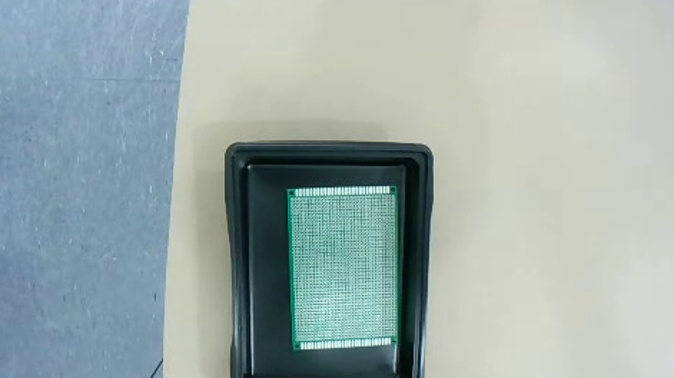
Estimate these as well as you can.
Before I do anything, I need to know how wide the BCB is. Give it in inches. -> 3.1 in.
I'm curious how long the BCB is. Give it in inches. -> 4.7 in.
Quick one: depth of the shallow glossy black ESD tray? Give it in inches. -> 13.3 in.
